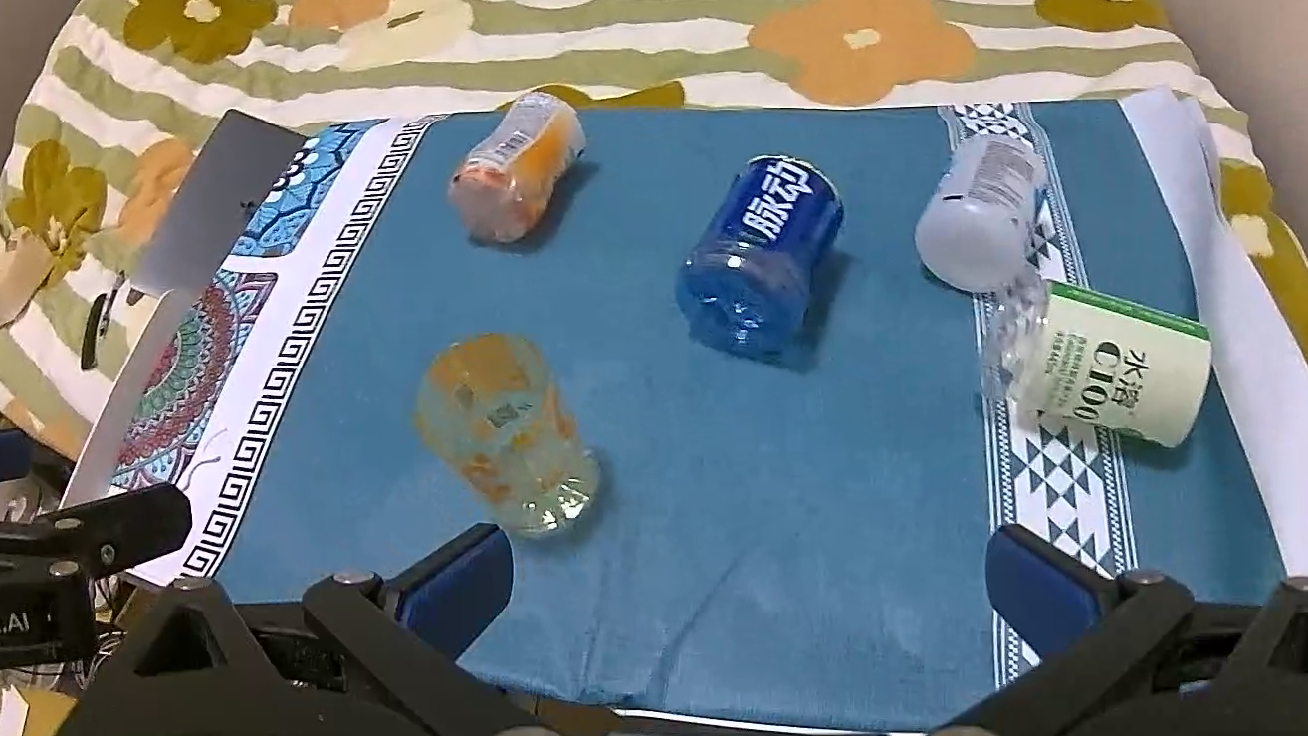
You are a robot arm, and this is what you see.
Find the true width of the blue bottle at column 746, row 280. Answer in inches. The blue bottle at column 746, row 280: about 2.2 in.
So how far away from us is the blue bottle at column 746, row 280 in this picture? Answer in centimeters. Its depth is about 34.2 cm.
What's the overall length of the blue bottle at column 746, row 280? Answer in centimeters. My estimate is 10.5 cm.
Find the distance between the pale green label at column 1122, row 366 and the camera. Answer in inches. Looks like 11.7 in.
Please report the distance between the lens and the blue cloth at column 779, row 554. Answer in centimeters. 32.0 cm.
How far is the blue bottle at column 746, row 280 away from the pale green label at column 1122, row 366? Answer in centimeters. I'd say 17.6 cm.
